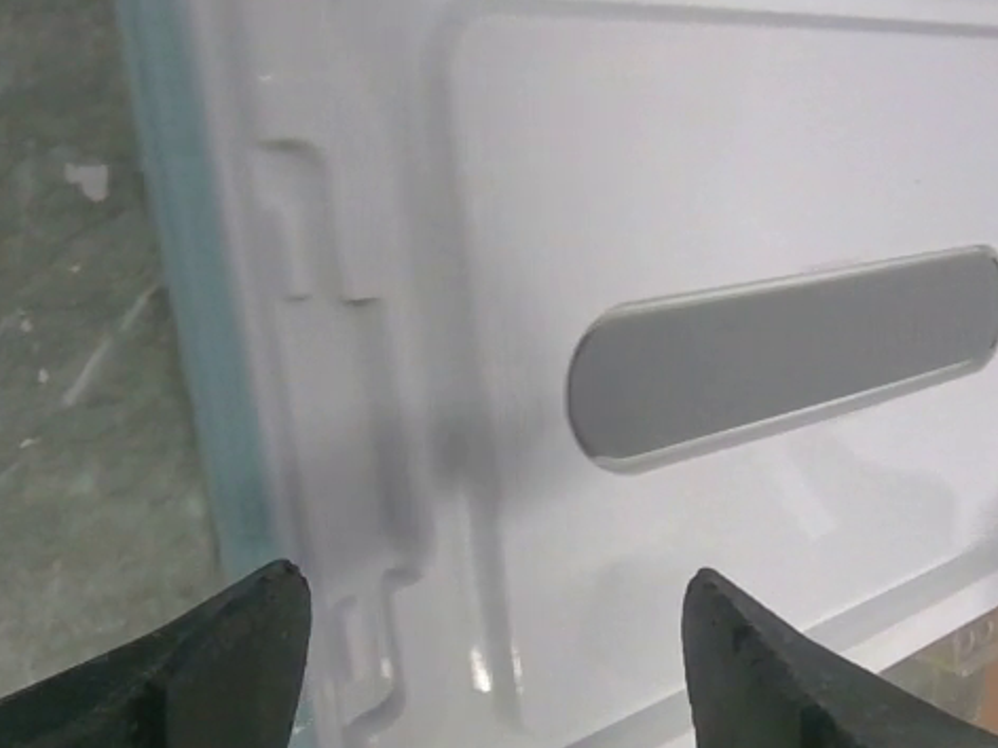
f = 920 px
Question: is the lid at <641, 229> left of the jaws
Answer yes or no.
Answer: No

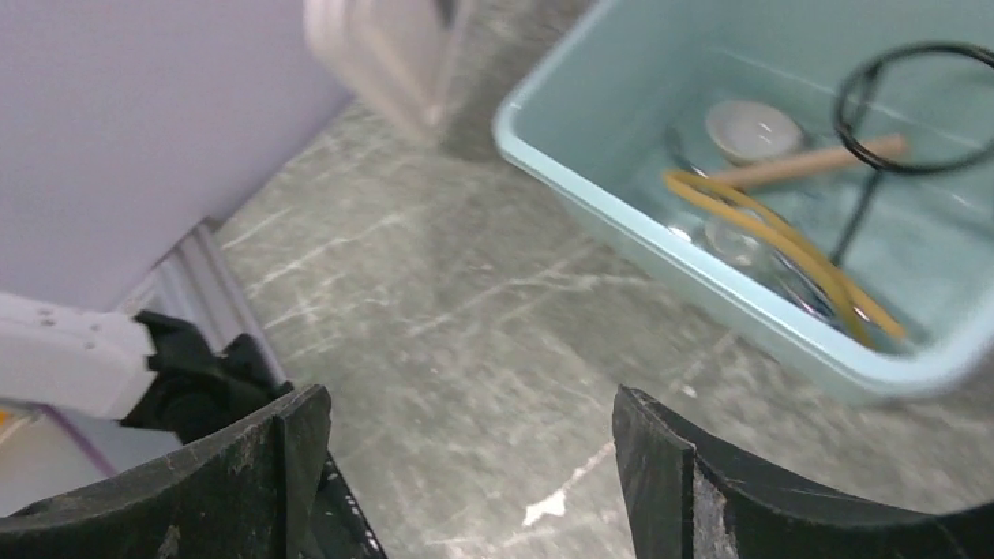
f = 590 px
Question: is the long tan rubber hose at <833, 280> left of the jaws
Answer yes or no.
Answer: No

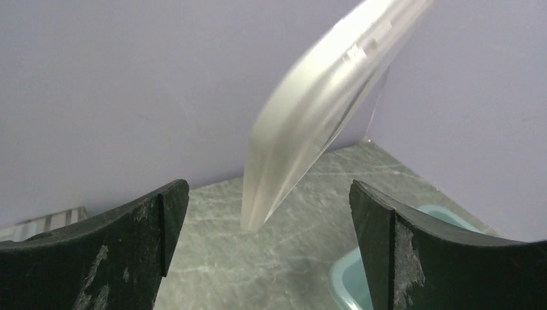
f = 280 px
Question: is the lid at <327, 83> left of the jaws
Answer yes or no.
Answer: No

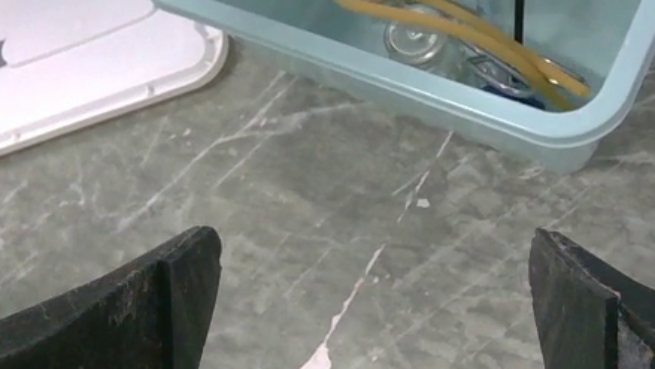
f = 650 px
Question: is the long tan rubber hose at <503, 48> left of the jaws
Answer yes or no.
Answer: No

